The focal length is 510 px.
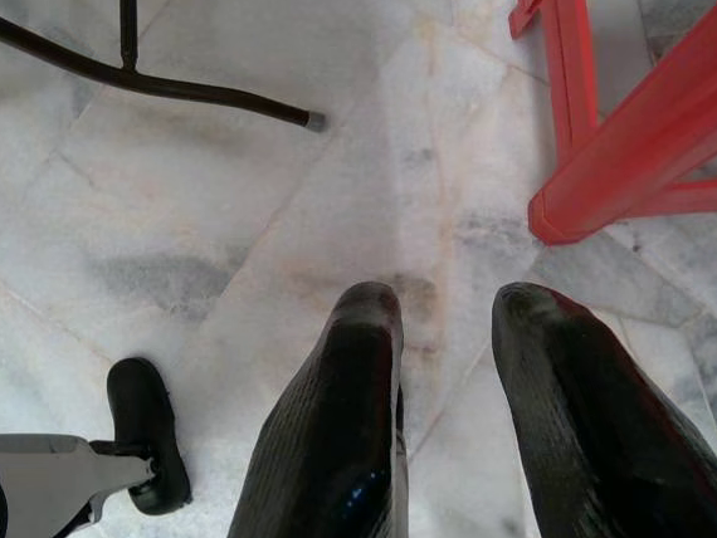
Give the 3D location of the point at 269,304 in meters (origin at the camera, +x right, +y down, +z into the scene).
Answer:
(-0.115, 0.047, 0.670)

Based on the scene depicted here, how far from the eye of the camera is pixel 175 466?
63.2 cm

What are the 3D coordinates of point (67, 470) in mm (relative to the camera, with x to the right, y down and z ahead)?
(-249, 173, 442)

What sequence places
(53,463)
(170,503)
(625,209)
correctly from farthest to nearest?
(170,503) > (625,209) > (53,463)

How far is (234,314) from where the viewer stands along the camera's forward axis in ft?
2.200

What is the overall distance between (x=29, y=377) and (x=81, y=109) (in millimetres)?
375

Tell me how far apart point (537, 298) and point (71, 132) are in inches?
31.39

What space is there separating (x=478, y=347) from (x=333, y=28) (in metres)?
0.488

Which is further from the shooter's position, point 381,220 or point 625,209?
point 381,220

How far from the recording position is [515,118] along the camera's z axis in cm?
68.3

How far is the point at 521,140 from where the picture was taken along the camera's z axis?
678 millimetres

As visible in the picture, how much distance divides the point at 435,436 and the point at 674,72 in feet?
1.533

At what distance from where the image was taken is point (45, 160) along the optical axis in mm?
721

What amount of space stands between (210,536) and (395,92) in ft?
2.055

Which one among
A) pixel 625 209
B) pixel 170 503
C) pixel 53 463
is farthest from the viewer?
pixel 170 503

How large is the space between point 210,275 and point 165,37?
0.358 meters

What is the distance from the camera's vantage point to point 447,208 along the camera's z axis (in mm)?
673

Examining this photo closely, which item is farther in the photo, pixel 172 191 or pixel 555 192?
pixel 172 191

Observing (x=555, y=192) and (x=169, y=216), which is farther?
(x=169, y=216)

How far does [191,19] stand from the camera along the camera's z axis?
0.735 metres

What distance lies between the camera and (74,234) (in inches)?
27.62

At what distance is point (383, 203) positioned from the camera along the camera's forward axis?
679 mm

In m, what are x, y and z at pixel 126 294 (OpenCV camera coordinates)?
(-0.309, 0.034, 0.684)
